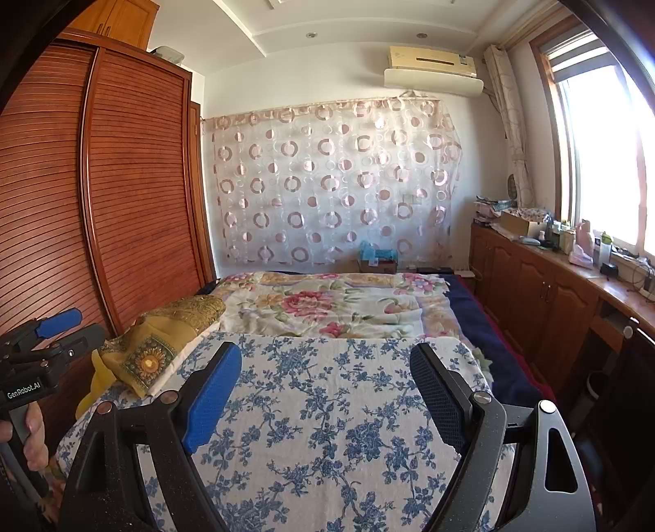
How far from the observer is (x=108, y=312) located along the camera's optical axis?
0.712 meters

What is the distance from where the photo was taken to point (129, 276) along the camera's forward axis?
0.840 meters

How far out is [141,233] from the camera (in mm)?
910

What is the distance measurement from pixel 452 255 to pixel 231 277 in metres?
1.769

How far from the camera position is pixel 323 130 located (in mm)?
1841

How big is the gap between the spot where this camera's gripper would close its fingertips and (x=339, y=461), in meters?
0.201

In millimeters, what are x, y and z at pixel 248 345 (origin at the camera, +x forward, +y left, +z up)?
(464, 150, -124)

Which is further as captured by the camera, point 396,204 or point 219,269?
point 219,269

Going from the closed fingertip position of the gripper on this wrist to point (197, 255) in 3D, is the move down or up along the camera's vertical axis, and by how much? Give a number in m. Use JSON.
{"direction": "up", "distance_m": 0.184}

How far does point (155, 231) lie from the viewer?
100.2 cm

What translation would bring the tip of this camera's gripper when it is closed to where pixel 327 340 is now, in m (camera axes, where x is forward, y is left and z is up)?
(0.342, 0.000, -0.075)

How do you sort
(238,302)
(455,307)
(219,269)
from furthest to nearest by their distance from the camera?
(219,269), (238,302), (455,307)

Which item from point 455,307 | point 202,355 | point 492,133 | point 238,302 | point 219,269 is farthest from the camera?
point 219,269

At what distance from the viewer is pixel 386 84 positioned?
158.4cm

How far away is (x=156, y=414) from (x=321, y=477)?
0.236 metres

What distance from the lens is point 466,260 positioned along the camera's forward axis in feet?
6.695

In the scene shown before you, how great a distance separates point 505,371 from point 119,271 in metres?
1.446

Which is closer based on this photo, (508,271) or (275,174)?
(508,271)

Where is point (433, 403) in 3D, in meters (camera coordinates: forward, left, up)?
(0.090, -0.043, -0.050)

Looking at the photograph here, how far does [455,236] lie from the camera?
1988 mm

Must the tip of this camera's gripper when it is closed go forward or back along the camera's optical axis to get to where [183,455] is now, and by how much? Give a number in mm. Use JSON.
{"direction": "back", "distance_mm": 79}

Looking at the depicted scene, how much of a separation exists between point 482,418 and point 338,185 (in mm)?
2095

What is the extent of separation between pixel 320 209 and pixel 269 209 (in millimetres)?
443

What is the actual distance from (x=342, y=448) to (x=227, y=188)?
7.562 feet

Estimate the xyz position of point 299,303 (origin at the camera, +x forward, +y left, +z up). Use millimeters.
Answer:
(1225, 133, -110)

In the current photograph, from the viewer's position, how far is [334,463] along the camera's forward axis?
235 millimetres

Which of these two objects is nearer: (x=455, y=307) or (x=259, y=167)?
(x=455, y=307)
